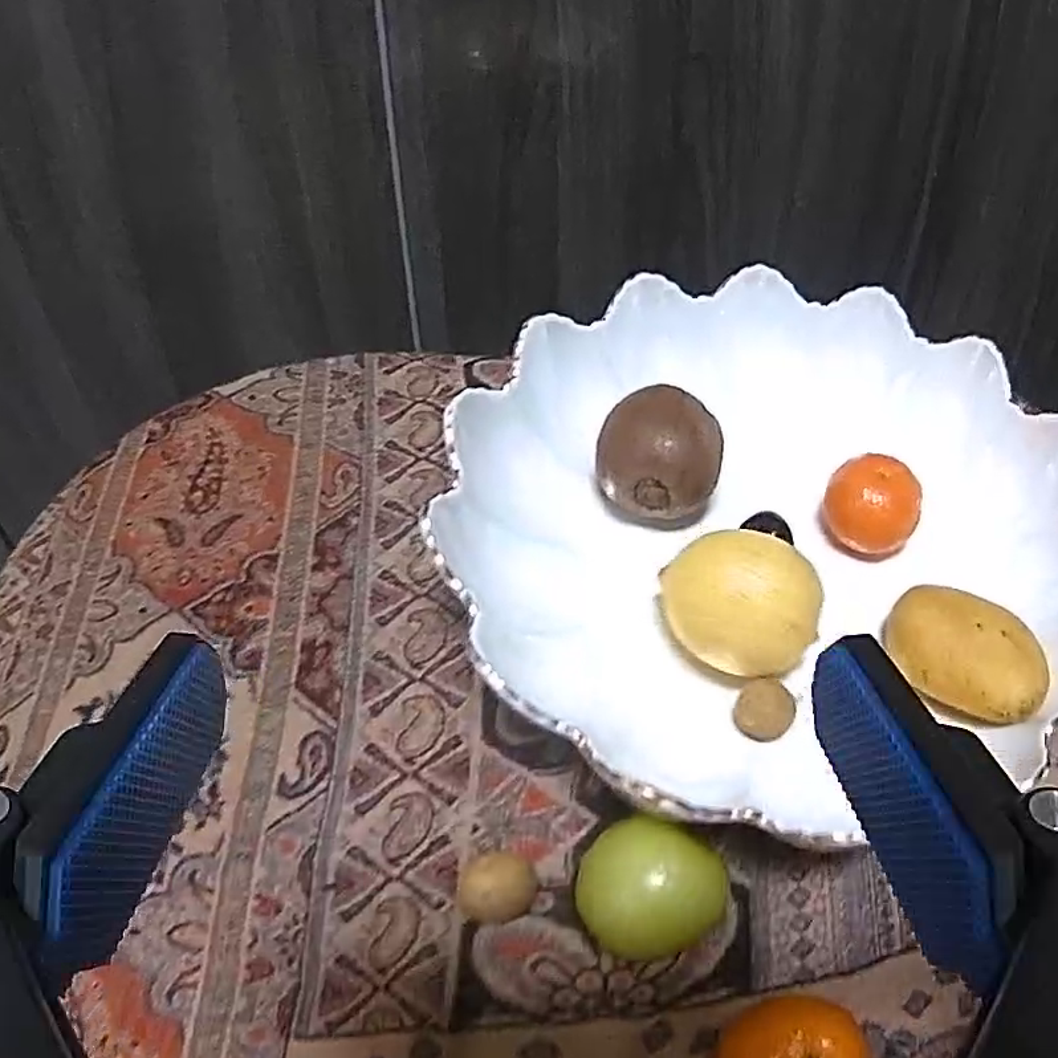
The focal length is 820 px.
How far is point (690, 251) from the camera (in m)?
0.603
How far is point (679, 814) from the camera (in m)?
0.206
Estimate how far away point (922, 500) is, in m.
0.353
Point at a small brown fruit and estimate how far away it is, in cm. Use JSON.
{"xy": [763, 707], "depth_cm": 27.3}
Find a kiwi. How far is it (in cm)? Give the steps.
Pixel: (659, 448)
Edge pixels: (638, 524), (679, 388)
Size in the image = √((679 − 638)² + (524 − 388)²) = 142 px
Physical size ≈ 6.1 cm
Depth = focal length × physical size / size in the image = 820 × 6.1 / 142 = 35.2 cm
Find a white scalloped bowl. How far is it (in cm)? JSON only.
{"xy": [528, 581], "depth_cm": 32.3}
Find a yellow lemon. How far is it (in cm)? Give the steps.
Pixel: (740, 601)
Edge pixels: (689, 658), (797, 551)
Size in the image = √((797 − 689)² + (658 − 551)²) = 152 px
Physical size ≈ 5.5 cm
Depth = focal length × physical size / size in the image = 820 × 5.5 / 152 = 29.7 cm
